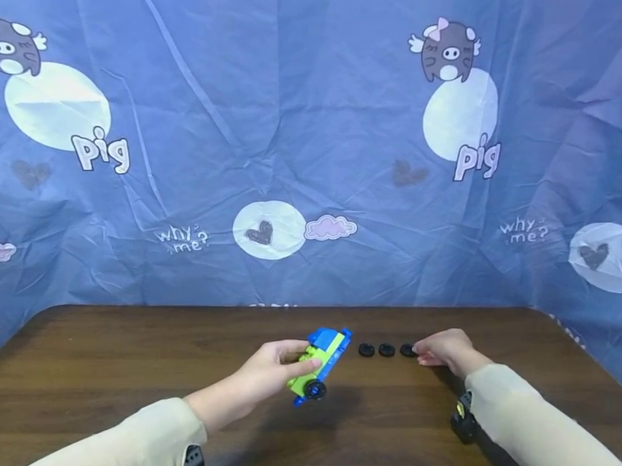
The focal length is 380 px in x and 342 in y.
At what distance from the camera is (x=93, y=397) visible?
53.1 centimetres

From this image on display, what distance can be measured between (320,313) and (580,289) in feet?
1.555

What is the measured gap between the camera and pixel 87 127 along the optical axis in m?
0.579

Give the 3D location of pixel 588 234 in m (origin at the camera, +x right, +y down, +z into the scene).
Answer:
(0.457, 0.003, 0.620)

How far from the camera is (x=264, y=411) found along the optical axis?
51.3 cm

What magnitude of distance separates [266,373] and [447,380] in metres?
0.336

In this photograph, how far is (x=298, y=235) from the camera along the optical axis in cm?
65.4

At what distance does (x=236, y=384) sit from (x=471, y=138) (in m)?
0.494

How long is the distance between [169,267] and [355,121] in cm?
41.9

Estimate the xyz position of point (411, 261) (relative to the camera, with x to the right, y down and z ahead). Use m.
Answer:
(0.188, 0.059, 0.700)

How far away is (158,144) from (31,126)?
0.204 metres

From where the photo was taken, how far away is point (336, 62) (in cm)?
51.9

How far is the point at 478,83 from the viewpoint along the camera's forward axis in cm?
53.2

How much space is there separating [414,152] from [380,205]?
109 mm

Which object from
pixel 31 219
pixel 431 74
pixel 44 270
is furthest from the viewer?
pixel 44 270

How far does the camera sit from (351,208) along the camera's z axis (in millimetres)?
644

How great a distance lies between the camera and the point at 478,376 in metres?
0.461

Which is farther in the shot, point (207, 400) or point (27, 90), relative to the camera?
point (27, 90)

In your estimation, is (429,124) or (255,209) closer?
(429,124)

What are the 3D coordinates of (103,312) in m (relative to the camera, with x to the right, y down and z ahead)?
(-0.393, 0.168, 0.704)

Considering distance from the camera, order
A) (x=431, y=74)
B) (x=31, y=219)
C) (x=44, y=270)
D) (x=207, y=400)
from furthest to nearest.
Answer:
(x=44, y=270) → (x=31, y=219) → (x=431, y=74) → (x=207, y=400)

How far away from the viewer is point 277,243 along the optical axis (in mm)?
659

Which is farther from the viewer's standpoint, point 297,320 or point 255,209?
point 297,320
